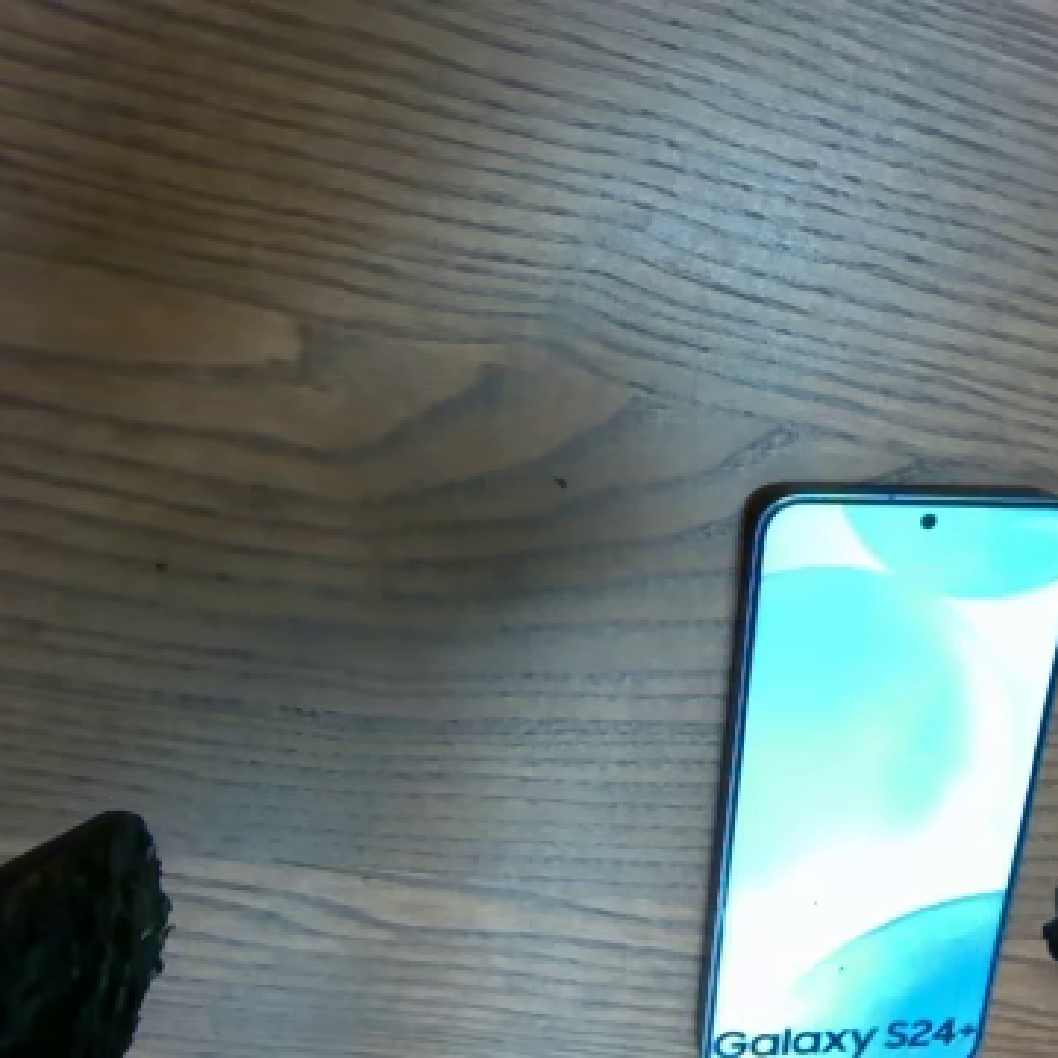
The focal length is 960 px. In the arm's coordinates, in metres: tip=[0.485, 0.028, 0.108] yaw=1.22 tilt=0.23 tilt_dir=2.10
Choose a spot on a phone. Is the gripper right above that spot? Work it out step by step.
Phone: pixel (909, 583)
Where the gripper would land: (545, 546)
Error right in the picture: about 0.078 m
Error up in the picture: about -0.009 m
Picture right, in the arm's axes = (cos(yaw), sin(yaw)) = (cos(1.22), sin(1.22)) = (0.344, 0.939)
Picture up, in the arm's axes = (-sin(yaw), cos(yaw)) = (-0.939, 0.344)
Move = error right * picture right + error up * picture up = 0.078 * (0.344, 0.939) + (-0.009) * (-0.939, 0.344) = (0.035, 0.070) m
Target = tip + move = (0.485, 0.028) + (0.035, 0.070) = (0.520, 0.098) m
Length of the move = sqrt(0.035^2 + 0.070^2) = 0.078 m
Lined up (within 0.02 m)? 0.078 >= 0.02, so no
